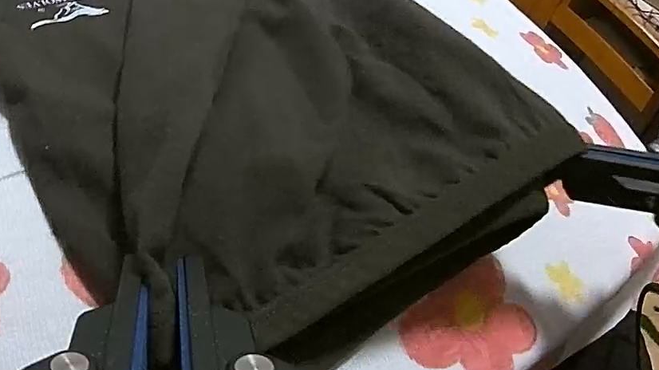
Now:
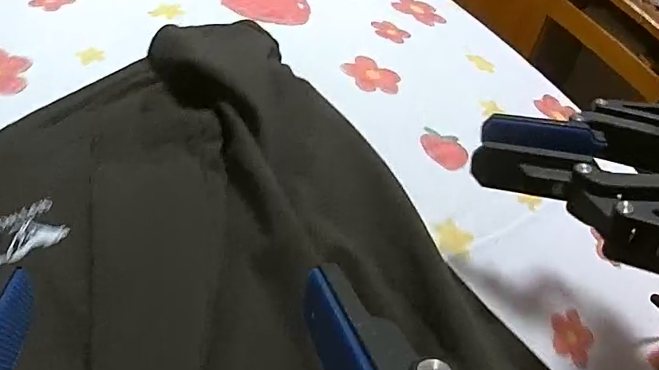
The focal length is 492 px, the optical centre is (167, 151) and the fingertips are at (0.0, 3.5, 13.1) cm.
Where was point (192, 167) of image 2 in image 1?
out of view
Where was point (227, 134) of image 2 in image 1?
out of view
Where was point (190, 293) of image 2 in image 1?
[212, 52]
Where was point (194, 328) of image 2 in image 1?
[215, 71]
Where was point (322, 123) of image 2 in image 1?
out of view
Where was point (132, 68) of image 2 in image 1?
out of view
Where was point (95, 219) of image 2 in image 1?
[134, 0]
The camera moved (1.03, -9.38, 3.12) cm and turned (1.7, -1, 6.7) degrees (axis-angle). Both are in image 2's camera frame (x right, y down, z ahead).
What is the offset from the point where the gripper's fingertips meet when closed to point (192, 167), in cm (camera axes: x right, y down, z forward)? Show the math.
Same point in image 1: out of view, so can't triangulate
Depth by eye ≈ 23.7 cm
Right of the camera = (x - centre x) × depth / focal length = (192 - 167) × 23.7 / 492 = 1.2 cm
Down from the camera = (y - centre y) × depth / focal length = (167 - 151) × 23.7 / 492 = 0.8 cm
Offset = (right, down, depth) - fingertips = (1.2, 0.8, 23.7) - (0.0, 3.5, 13.1) = (1.2, -2.7, 10.6) cm
Between the fingers? no
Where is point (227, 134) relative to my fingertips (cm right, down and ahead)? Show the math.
Same point in image 1: out of view, so can't triangulate
Depth by eye ≈ 24.0 cm
Right of the camera = (x - centre x) × depth / focal length = (227 - 167) × 24.0 / 492 = 2.9 cm
Down from the camera = (y - centre y) × depth / focal length = (134 - 151) × 24.0 / 492 = -0.8 cm
Offset = (right, down, depth) - fingertips = (2.9, -0.8, 24.0) - (0.0, 3.5, 13.1) = (2.9, -4.3, 10.9) cm
Between the fingers? no
